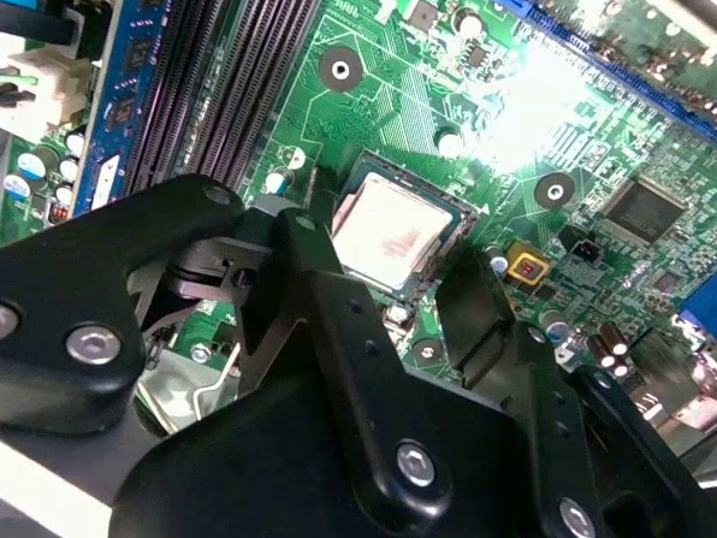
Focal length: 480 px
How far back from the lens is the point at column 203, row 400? 21.3 cm
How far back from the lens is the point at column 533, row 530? 6.6 cm
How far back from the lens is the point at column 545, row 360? 11.3 cm
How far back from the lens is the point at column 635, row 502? 9.8 cm
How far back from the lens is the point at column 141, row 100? 12.9 cm
